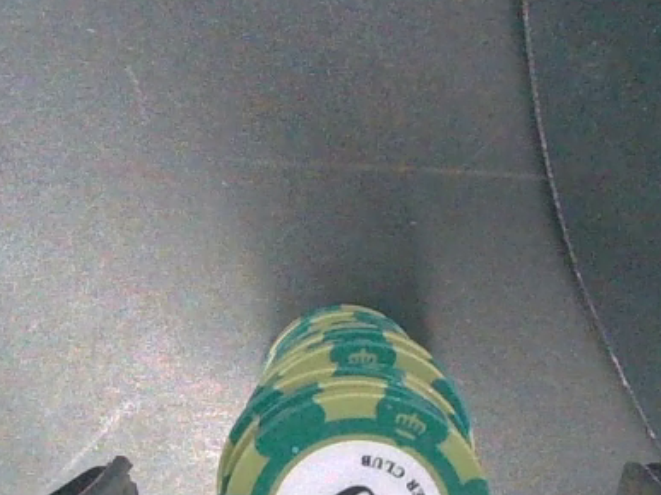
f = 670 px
(1) Calculate the distance from the surface at (508, 232) to the surface at (578, 415).
Solution: approx. 5.1 cm
(2) Tell me the distance from the viewpoint to the surface at (573, 62).
Solution: approx. 15.4 cm
(3) So how far away from us is the surface at (453, 41) in this picture?
Solution: approx. 15.5 cm
(4) In this image, which is closer: the surface at (463, 449) or the surface at (610, 378)?
Solution: the surface at (463, 449)
(5) Where along the depth axis is the surface at (508, 232), counting from the camera?
Solution: approx. 16.1 cm
(6) What's the depth of the surface at (545, 246) in this frame?
Solution: approx. 16.1 cm
(7) Need depth of the surface at (578, 415) from the camera.
Solution: approx. 16.7 cm
